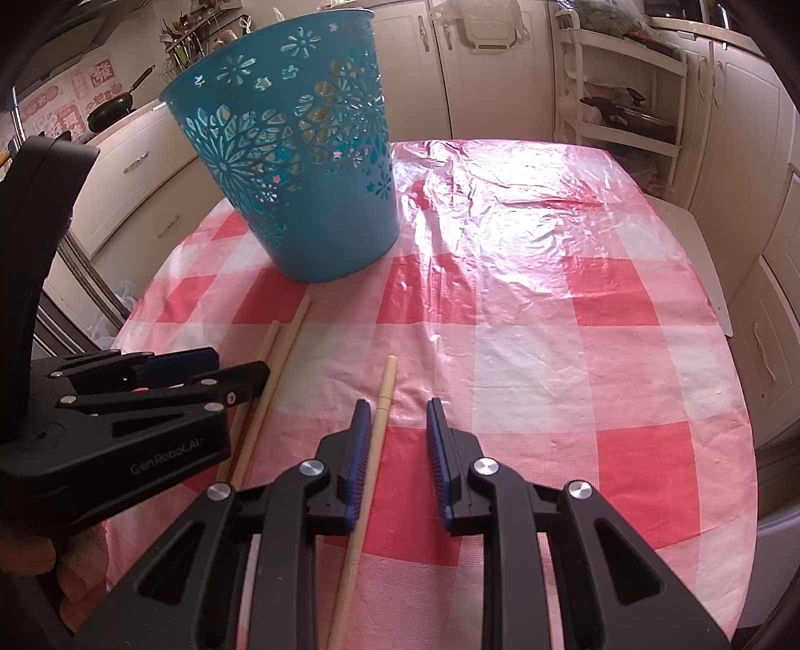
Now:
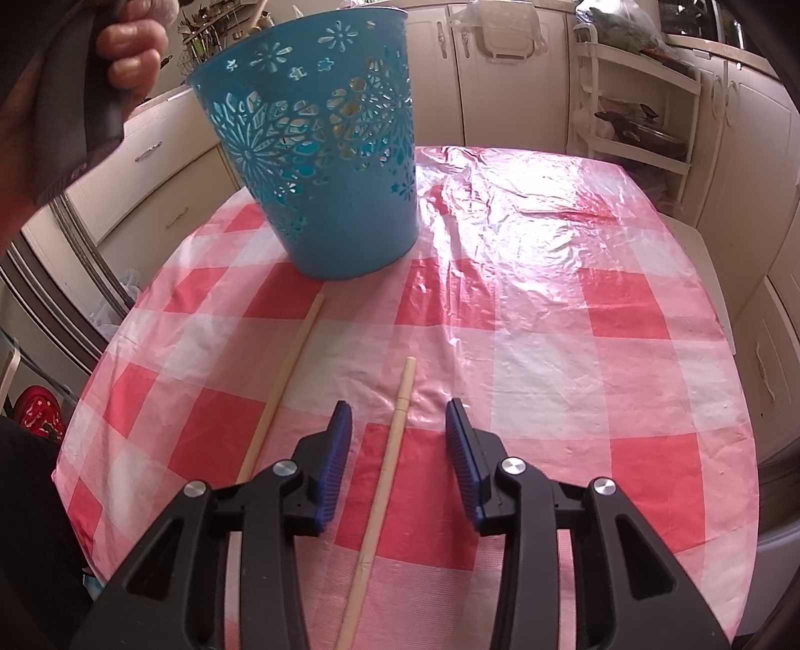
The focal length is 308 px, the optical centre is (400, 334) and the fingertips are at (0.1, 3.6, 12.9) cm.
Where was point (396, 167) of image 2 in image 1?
[370, 167]
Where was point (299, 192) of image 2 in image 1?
[275, 200]
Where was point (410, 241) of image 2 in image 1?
[391, 239]
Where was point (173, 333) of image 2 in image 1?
[166, 343]
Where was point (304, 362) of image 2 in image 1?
[290, 365]
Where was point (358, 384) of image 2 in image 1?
[342, 385]
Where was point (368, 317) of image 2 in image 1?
[350, 317]
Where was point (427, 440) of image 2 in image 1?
[409, 438]
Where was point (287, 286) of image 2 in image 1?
[273, 290]
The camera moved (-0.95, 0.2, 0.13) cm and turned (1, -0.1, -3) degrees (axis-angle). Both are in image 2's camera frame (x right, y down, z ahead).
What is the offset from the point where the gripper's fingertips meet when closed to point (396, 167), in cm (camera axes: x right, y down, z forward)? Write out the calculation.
In image 1: (370, 167)
Lens distortion: too large to triangulate
Depth by eye ≈ 15.8 cm
Right of the camera ≈ -0.2 cm
Down from the camera ≈ -9.6 cm
Offset = (right, down, depth) - fingertips = (-0.2, -9.6, 15.8) - (0.1, 3.6, 12.9) = (-0.3, -13.2, 2.9) cm
If I closed now, would that point be between the fingertips? no
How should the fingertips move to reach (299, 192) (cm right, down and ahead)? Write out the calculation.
In image 1: (275, 200)
Lens distortion: too large to triangulate
Depth by eye ≈ 14.4 cm
Right of the camera ≈ -5.3 cm
Down from the camera ≈ -7.5 cm
Offset = (right, down, depth) - fingertips = (-5.3, -7.5, 14.4) - (0.1, 3.6, 12.9) = (-5.4, -11.1, 1.5) cm
If I closed now, would that point be between the fingertips? no
